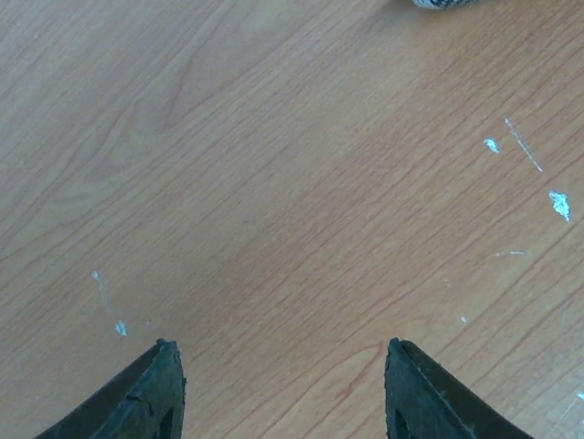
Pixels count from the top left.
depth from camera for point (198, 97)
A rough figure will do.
Approx. 10 in.
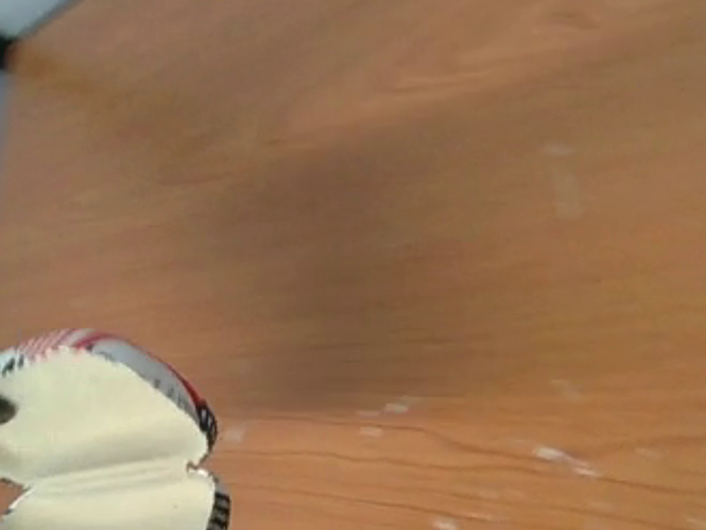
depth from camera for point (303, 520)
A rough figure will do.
Approx. 16 in.
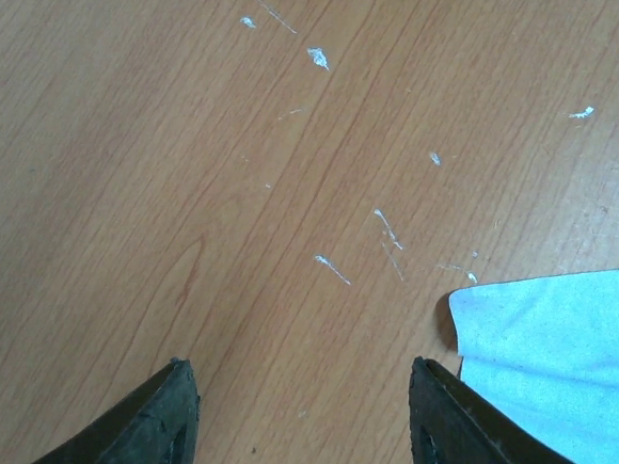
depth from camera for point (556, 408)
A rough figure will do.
Approx. 7 in.
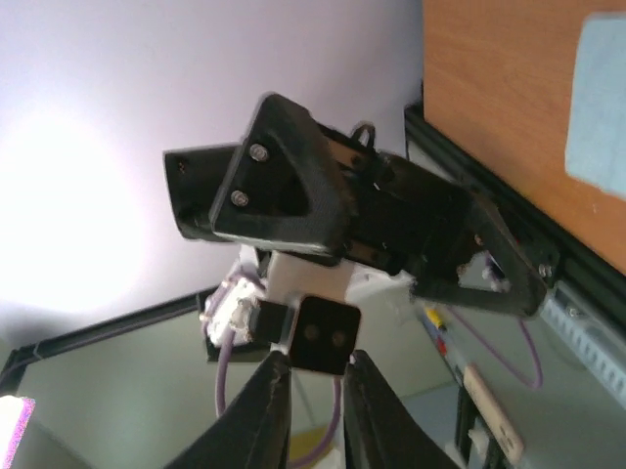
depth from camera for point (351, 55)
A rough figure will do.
Approx. 24 in.
